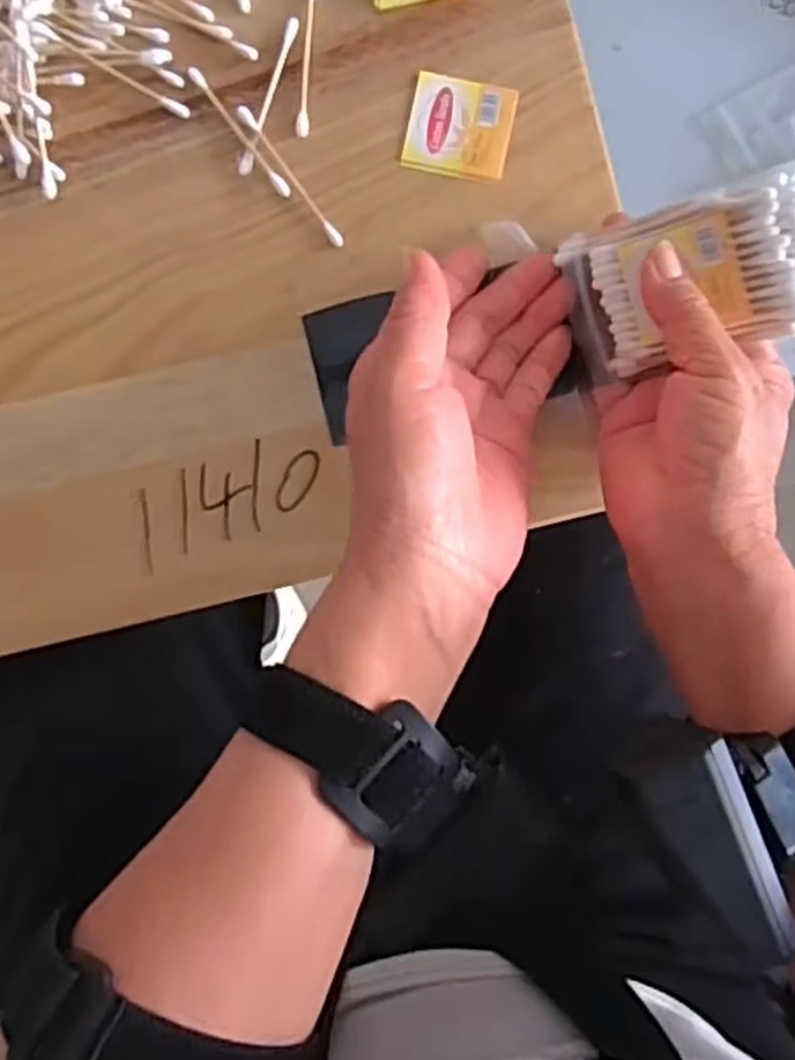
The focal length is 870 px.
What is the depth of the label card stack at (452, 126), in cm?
37.8
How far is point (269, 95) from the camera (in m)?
0.377
